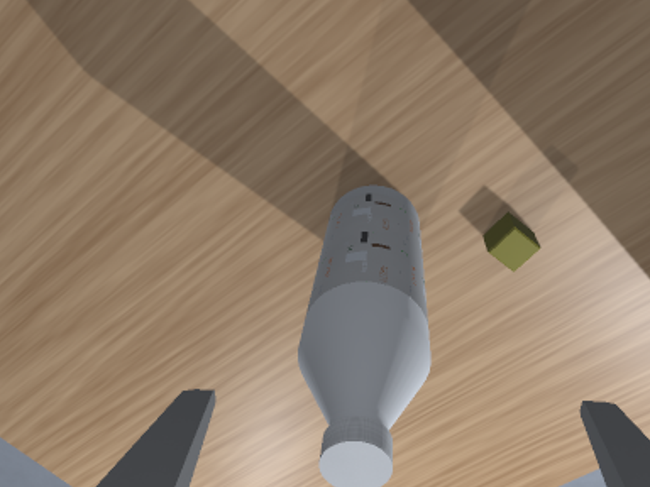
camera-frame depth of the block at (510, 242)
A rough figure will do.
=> roughly 0.38 m
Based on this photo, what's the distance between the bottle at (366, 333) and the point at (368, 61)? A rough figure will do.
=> roughly 0.19 m
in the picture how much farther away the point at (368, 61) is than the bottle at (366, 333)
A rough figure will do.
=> roughly 0.10 m
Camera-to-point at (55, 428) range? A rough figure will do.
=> roughly 0.56 m
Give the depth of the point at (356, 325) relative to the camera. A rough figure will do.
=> roughly 0.26 m
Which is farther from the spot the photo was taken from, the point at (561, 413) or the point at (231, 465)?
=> the point at (231, 465)
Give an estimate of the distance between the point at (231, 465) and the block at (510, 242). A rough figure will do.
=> roughly 0.36 m
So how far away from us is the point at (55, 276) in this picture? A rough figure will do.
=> roughly 0.47 m
